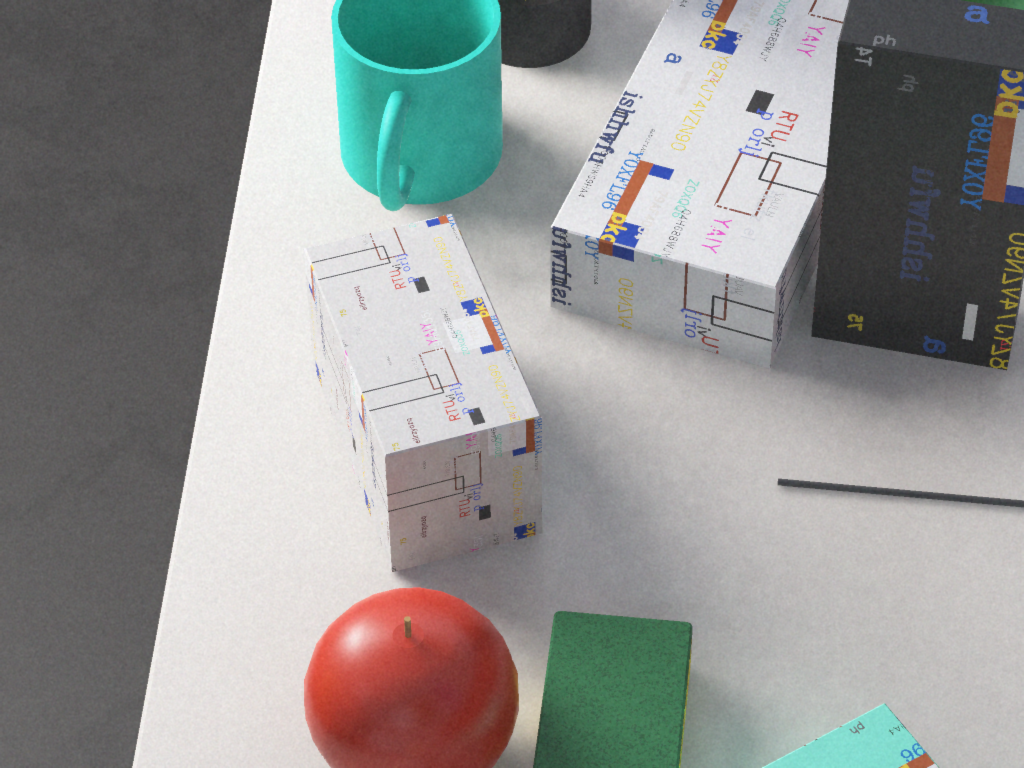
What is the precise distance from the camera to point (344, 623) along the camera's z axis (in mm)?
1230

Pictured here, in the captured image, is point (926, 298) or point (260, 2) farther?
point (260, 2)

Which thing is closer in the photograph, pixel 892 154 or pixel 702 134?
pixel 892 154

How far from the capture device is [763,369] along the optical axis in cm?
140.8

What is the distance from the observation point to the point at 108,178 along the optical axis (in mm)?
2430

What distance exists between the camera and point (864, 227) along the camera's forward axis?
1.361 metres

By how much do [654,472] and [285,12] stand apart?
0.341 metres

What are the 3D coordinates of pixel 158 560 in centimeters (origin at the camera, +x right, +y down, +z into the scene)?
(-24.1, 12.0, 218.5)

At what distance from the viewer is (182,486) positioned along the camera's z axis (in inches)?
87.73

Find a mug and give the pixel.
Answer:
[418, 110]

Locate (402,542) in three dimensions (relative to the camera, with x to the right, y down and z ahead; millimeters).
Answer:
(-45, 65, 1321)

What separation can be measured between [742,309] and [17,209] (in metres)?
1.132

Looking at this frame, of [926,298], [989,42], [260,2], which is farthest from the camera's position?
[260,2]

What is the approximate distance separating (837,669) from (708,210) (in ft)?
0.726

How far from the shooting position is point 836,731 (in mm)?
1231

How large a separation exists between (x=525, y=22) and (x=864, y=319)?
0.235 metres

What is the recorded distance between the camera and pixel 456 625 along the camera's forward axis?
122.3 centimetres

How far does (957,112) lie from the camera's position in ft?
4.264
